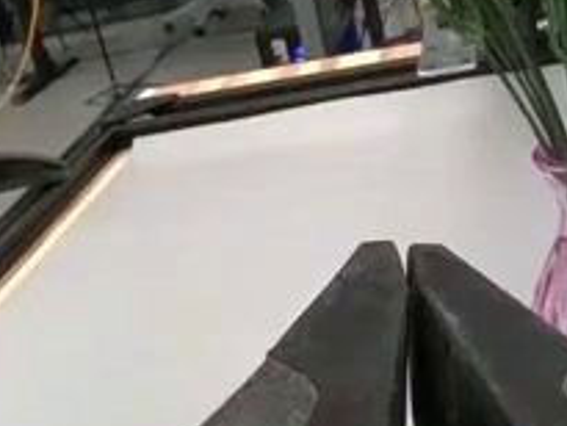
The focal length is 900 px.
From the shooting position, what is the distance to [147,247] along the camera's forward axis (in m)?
0.606

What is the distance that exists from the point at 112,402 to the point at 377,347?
0.392 metres

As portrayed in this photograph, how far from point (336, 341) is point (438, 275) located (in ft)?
0.065

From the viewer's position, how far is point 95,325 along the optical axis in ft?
1.727

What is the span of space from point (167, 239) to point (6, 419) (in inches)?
7.31

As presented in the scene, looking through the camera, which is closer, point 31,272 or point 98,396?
point 98,396

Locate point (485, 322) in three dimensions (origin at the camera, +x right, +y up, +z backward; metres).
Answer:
(0.019, -0.010, -0.083)

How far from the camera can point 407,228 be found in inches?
21.35

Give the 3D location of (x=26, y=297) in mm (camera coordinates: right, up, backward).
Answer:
(-162, -52, -580)

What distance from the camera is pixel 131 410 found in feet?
1.440

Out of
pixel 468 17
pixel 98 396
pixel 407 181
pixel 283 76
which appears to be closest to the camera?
pixel 468 17

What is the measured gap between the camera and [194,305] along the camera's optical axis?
1.702 ft

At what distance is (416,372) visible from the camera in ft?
0.302

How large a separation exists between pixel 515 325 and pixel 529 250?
41.8cm

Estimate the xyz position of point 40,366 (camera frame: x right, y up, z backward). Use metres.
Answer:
(-0.131, -0.082, -0.499)

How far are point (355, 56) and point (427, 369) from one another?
78.1 centimetres

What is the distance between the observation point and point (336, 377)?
0.238ft

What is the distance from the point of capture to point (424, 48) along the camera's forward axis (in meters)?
0.805

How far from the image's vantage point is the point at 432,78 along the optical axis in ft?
2.508

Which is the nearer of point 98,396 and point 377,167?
point 98,396

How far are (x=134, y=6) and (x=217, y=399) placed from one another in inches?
185.59

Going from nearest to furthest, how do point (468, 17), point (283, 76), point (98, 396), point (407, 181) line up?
point (468, 17) < point (98, 396) < point (407, 181) < point (283, 76)

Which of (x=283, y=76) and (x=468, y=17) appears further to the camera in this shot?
(x=283, y=76)
